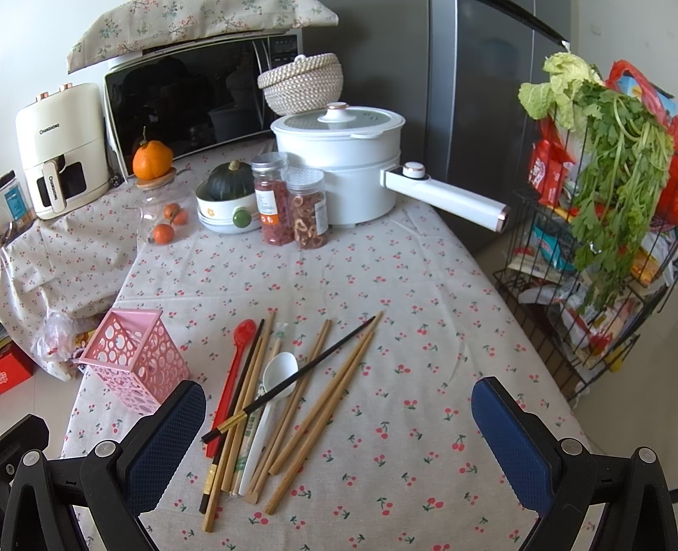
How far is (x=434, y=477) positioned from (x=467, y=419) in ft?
0.234

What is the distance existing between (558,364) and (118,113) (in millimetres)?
984

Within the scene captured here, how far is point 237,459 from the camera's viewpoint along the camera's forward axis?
25.5 centimetres

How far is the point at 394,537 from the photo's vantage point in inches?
7.70

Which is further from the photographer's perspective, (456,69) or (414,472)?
(456,69)

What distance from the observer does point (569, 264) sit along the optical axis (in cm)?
41.3

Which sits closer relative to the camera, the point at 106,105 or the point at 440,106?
the point at 106,105

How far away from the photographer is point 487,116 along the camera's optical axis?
0.655m

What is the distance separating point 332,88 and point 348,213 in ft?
0.853

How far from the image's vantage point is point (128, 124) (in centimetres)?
47.7

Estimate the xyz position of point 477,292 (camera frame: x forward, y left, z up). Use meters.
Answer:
(0.422, -0.197, -0.010)

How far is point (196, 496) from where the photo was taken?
222 millimetres

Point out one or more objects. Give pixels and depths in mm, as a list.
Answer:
- white pot (339,165): 464 mm
- white spoon (270,402): 297 mm

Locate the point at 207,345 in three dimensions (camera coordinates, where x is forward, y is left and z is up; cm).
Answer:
(36.9, 17.0, -7.6)

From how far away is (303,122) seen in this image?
1.635 feet

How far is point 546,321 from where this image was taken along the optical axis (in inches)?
19.33

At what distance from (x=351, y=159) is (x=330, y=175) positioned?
0.142 ft

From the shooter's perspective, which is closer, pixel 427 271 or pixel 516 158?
pixel 427 271
